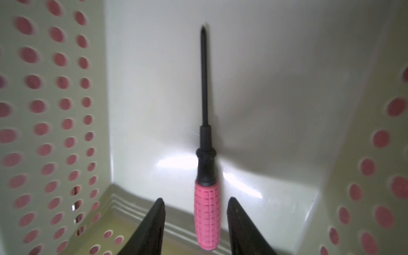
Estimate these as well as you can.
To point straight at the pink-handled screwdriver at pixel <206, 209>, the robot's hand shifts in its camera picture down.
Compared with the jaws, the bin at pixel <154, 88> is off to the left.
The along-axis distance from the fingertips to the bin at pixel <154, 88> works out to 6 cm.
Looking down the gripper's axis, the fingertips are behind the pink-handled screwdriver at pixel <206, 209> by 1 cm.
